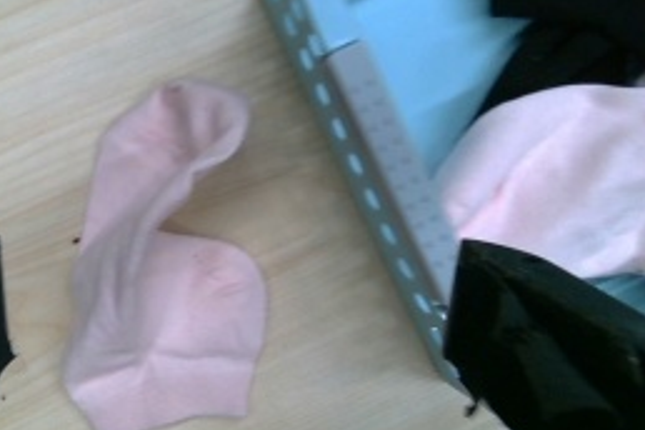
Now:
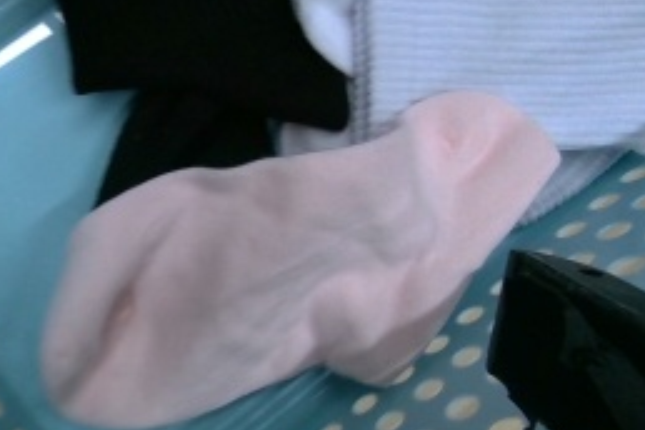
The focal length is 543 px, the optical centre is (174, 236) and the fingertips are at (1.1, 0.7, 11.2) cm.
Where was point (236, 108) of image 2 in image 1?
[626, 48]
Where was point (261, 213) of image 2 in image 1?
out of view
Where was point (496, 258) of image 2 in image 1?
out of view
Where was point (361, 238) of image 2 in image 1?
out of view
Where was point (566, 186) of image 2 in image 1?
out of view
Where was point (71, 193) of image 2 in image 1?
[461, 93]
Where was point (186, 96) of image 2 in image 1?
[586, 32]
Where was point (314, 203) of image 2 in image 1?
out of view
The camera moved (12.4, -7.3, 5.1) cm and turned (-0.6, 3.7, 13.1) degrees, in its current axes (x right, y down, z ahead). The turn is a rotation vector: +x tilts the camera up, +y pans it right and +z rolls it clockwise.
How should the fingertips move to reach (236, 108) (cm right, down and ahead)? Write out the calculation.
Same point in image 1: (626, 48)
Lens distortion: small
Corrected for the turn = (626, 48) rotated by (0.6, -3.7, -13.1) degrees = (520, -39)
Parallax in x = 520 − 236 = 284 px
Pixels from centre = 520 − 174 = 346 px
Depth = (focal length × move right − pixels from centre × move ahead) / parallax = (543 × 12.4 − 346 × 5.1) / 284 = (6733.2 − 1764.6) / 284 = 4968.6 / 284 = 17.5 cm
Right of the camera = (x − centre x) × depth / focal length = (236 − 174) × 17.5 / 543 = 2.0 cm
Down from the camera = (y − centre y) × depth / focal length = (108 − 236) × 17.5 / 543 = -4.1 cm
Offset = (right, down, depth) − fingertips = (2.0, -4.1, 17.5) − (1.1, 0.7, 11.2) = (0.9, -4.8, 6.3) cm
Between the fingers? no
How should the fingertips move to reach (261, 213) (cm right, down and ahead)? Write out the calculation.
Same point in image 1: out of view, so can't triangulate
Depth ≈ 15.6 cm
Right of the camera = (x − centre x) × depth / focal length = (261 − 174) × 15.6 / 543 = 2.5 cm
Down from the camera = (y − centre y) × depth / focal length = (213 − 236) × 15.6 / 543 = -0.7 cm
Offset = (right, down, depth) − fingertips = (2.5, -0.7, 15.6) − (1.1, 0.7, 11.2) = (1.4, -1.4, 4.4) cm
Between the fingers? no
